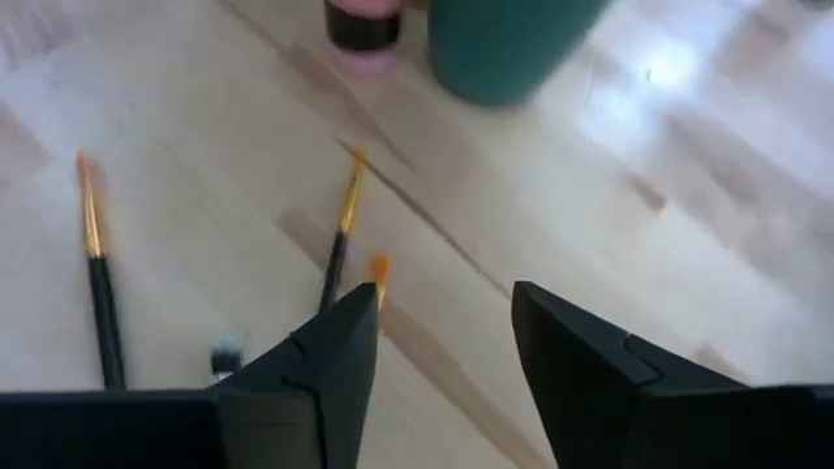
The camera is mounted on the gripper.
Prompt: Hauling the pink-banded bottle near 362,20 over to the green cup, which side of the pink-banded bottle near 362,20 is the leading side, left or right?
Response: Right

Prompt: After rotating the photo 90 degrees clockwise, is the green cup higher or lower than the pink-banded bottle near 362,20?
Response: Lower

